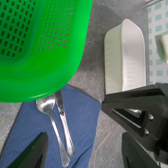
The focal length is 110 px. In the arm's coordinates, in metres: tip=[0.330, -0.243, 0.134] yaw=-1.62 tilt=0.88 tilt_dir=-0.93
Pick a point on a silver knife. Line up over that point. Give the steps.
Silver knife: pixel (62, 113)
Spot straight below the gripper: (35, 112)
Error right in the image ≈ 0.053 m
Error up in the image ≈ -0.011 m
Image right, in the arm's axes = (cos(yaw), sin(yaw)) = (cos(-1.62), sin(-1.62)) = (-0.049, -0.999)
Image up, in the arm's axes = (-sin(yaw), cos(yaw)) = (0.999, -0.049)
Move = error right × image right + error up × image up = 0.053 × (-0.049, -0.999) + (-0.011) × (0.999, -0.049) = (-0.014, -0.052) m
New position = tip + move = (0.330, -0.243) + (-0.014, -0.052) = (0.316, -0.295) m
Distance to move = √((-0.014)² + (-0.052)²) = 0.054 m
Already lined up (within 0.02 m)? 0.054 ≥ 0.02, so no
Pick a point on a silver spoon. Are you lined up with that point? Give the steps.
Silver spoon: pixel (46, 103)
Spot straight below the gripper: (35, 112)
Error right in the image ≈ 0.019 m
Error up in the image ≈ 0.011 m
Image right, in the arm's axes = (cos(yaw), sin(yaw)) = (cos(-1.62), sin(-1.62)) = (-0.049, -0.999)
Image up, in the arm's axes = (-sin(yaw), cos(yaw)) = (0.999, -0.049)
Move = error right × image right + error up × image up = 0.019 × (-0.049, -0.999) + 0.011 × (0.999, -0.049) = (0.010, -0.020) m
New position = tip + move = (0.330, -0.243) + (0.010, -0.020) = (0.340, -0.263) m
Distance to move = √(0.010² + (-0.020)²) = 0.022 m
Lined up (within 0.02 m)? 0.022 ≥ 0.02, so no
